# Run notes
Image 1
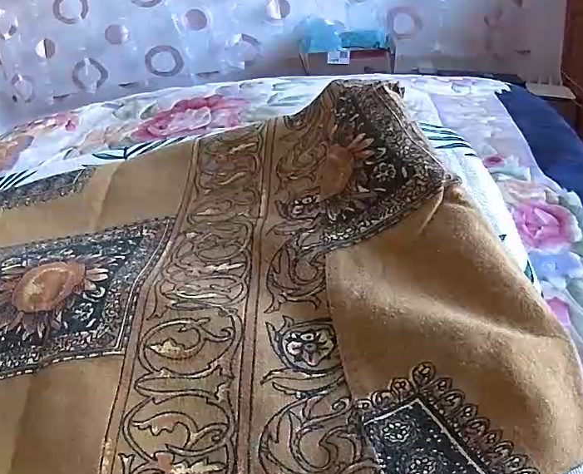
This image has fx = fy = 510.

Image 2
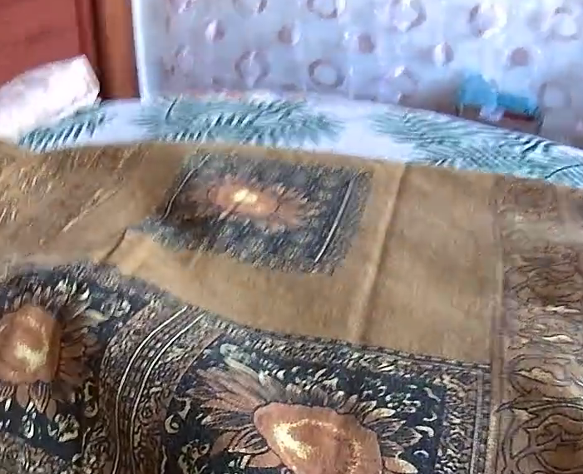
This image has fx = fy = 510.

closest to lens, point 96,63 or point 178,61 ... point 96,63
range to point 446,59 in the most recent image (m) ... 1.90
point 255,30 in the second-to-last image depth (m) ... 1.88
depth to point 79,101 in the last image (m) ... 0.46
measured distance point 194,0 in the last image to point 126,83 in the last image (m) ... 0.47
